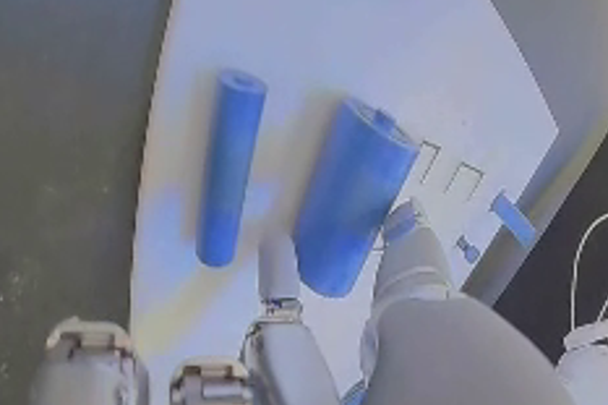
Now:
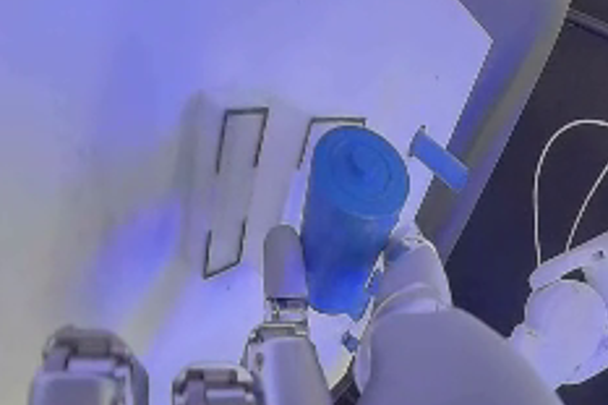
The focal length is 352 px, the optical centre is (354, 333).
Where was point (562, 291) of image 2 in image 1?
[591, 353]
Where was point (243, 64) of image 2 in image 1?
[425, 104]
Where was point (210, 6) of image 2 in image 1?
[422, 60]
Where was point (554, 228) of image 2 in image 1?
[585, 307]
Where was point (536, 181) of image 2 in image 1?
[573, 261]
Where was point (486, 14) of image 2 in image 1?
[558, 108]
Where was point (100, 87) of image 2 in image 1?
[360, 81]
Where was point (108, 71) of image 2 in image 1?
[366, 74]
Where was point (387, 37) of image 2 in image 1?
[498, 113]
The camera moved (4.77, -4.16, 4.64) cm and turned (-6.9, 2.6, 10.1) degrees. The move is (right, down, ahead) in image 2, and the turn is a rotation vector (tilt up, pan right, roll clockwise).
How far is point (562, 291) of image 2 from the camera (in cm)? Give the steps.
In image 1: (591, 353)
Lens distortion: too large to triangulate
Estimated depth ≈ 31.3 cm
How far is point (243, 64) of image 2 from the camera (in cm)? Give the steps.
In image 1: (425, 104)
Lens distortion: too large to triangulate
Estimated depth ≈ 10.2 cm
